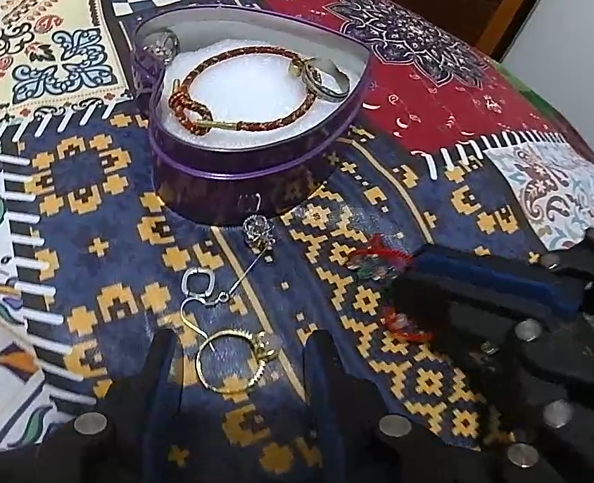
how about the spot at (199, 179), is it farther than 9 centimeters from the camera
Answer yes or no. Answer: Yes
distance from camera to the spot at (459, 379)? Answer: 12.9 centimeters
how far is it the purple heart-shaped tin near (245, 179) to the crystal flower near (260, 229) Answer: 2.4 centimeters
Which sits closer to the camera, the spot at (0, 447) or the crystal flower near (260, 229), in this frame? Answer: The spot at (0, 447)
